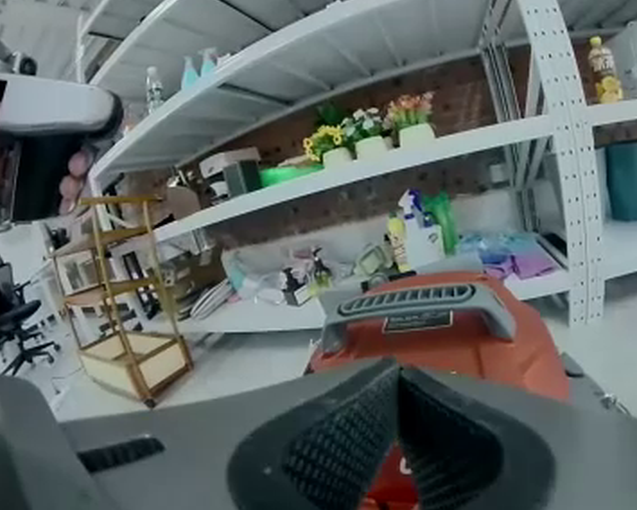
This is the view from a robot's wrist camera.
spatial distance the vacuum cleaner at pixel [447, 320] to the spot at [191, 322]	129.5 centimeters.
the spot at [191, 322] depth from viewpoint	126.5 centimeters.
camera range to the vacuum cleaner at pixel [447, 320]	19.5 centimeters.
